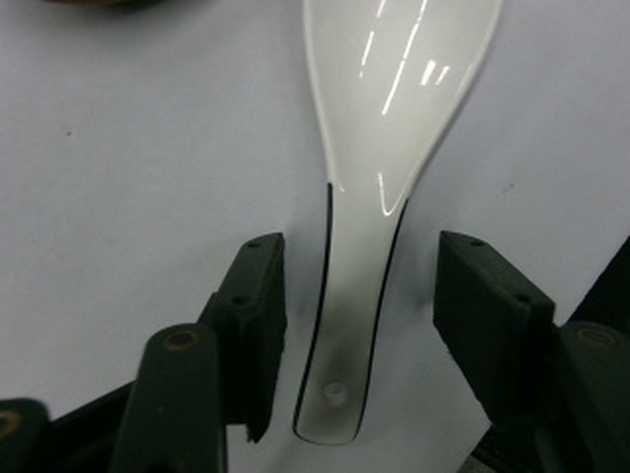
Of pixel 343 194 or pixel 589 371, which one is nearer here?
pixel 589 371

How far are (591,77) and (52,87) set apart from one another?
0.446 ft

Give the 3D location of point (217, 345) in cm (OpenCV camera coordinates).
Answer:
(-1.5, 1.7, 6.6)

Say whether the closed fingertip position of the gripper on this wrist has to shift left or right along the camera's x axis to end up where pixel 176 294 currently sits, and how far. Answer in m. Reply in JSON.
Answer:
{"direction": "left", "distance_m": 0.049}

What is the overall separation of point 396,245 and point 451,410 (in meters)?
0.05

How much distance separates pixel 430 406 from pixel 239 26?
11.1cm

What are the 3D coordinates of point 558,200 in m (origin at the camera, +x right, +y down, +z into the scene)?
(0.064, -0.010, 0.110)

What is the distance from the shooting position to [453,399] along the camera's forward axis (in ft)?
0.38

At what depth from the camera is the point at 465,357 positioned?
0.269 feet

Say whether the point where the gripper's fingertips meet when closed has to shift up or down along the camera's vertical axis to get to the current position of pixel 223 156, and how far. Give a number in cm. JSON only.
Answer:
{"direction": "up", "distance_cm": 2.8}

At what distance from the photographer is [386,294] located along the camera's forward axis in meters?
0.11

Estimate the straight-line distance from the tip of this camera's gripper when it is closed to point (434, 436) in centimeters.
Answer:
5.2

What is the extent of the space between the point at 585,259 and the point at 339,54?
0.08 metres

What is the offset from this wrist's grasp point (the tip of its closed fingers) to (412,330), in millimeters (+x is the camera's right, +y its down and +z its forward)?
(13, 17, 0)

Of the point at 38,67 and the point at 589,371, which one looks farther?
the point at 38,67

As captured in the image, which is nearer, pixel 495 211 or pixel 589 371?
pixel 589 371

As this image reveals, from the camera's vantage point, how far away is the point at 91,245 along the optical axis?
0.11 m

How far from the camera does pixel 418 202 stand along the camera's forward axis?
0.361ft

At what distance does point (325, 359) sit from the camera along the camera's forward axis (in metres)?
0.10

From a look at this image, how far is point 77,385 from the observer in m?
0.12

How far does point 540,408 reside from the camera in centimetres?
6.8

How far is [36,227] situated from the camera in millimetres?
110

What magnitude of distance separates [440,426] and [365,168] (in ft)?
0.24

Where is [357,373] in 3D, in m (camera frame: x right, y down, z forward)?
(0.011, 0.034, 0.106)

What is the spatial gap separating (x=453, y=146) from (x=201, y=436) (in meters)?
0.09
